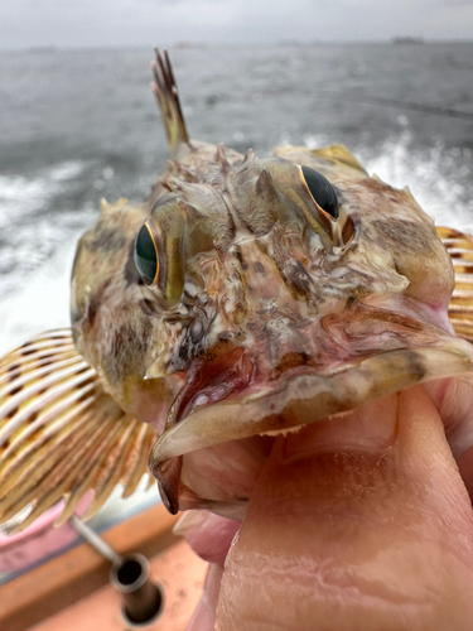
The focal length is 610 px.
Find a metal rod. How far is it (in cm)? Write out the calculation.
Pixel: (96, 540)
Opposite edges: (71, 518), (121, 563)
Size in the image = sqrt((121 - 71)**2 + (563 - 518)**2) = 67 px
True size ~ 8.0 cm
Depth = focal length * true size / size in the image = 610 * 8.0 / 67 = 72.8 cm
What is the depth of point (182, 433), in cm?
35.2
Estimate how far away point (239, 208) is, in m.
0.430
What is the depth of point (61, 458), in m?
0.582
